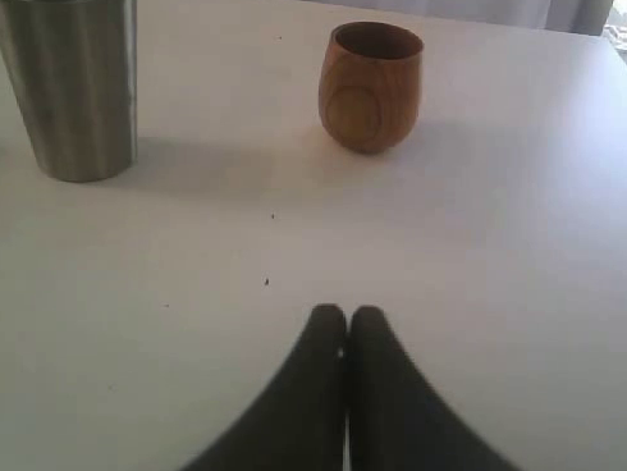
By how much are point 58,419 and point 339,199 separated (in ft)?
0.702

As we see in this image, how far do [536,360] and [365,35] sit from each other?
0.256 m

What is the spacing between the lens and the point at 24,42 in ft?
1.075

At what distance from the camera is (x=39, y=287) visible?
334 millimetres

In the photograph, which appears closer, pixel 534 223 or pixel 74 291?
pixel 74 291

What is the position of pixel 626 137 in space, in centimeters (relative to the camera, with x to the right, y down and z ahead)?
(26.6, -8.3, 52.5)

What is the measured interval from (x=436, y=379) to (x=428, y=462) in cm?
24.7

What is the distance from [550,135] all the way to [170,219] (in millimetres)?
322

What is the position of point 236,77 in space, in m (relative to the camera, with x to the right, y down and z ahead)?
(-0.067, -0.137, 0.546)

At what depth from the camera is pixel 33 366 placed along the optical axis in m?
0.296

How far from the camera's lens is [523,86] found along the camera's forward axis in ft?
1.933

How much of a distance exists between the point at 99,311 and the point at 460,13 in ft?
1.931

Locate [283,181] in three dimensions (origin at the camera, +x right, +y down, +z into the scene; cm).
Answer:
(-2.0, -3.7, 42.8)

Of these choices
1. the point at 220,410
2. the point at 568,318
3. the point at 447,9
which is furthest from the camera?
the point at 447,9

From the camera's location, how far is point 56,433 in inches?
10.69

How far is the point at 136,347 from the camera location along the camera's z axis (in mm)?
309

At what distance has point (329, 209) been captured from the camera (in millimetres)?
408

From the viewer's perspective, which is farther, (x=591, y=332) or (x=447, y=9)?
(x=447, y=9)

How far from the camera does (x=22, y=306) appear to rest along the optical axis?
32.3cm

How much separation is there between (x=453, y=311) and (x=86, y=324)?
0.189 metres

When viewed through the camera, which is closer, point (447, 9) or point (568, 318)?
point (568, 318)

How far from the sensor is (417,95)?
0.433 m

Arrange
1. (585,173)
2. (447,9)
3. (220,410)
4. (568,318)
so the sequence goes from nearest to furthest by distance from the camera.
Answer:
(220,410), (568,318), (585,173), (447,9)
